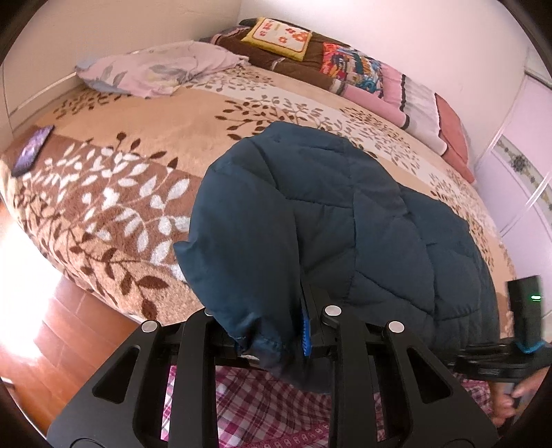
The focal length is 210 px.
quick q: the lilac pillow at (155,69) under 22 centimetres from the cam?
A) Yes
B) No
-> B
Estimate how far from the lens the dark teal quilted jacket at (345,221) is.
A) 11 centimetres
B) 18 centimetres
-> B
How far back from the lens is pixel (185,317)?
A) 30 centimetres
B) 5 centimetres
C) 16 centimetres
D) 9 centimetres
-> C
What is the depth value of pixel (114,204)?
A) 10 centimetres
B) 19 centimetres
-> B
Depth comparison between pixel (178,291) and pixel (143,127): which is farther?
A) pixel (143,127)
B) pixel (178,291)
-> A
Give the depth of pixel (161,352) relative to the camera.
A) 3 centimetres
B) 6 centimetres
C) 4 centimetres
-> B
What's the straight distance from the lilac pillow at (155,69) over to the dark teal quilted jacket at (345,221)?
A) 56 centimetres
B) 116 centimetres
C) 239 centimetres
D) 492 centimetres
-> A
From the camera, how far is pixel (110,271)?
A) 32 centimetres
B) 8 centimetres
C) 16 centimetres
-> C
